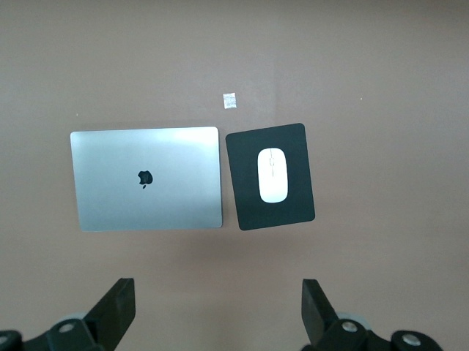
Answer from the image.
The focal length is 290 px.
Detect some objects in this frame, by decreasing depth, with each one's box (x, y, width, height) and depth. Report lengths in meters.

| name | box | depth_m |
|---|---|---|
| white computer mouse | [257, 148, 31, 55] | 0.590 |
| silver laptop | [70, 127, 152, 104] | 0.587 |
| black mouse pad | [226, 124, 89, 106] | 0.586 |
| small white sticker | [224, 93, 13, 16] | 0.573 |

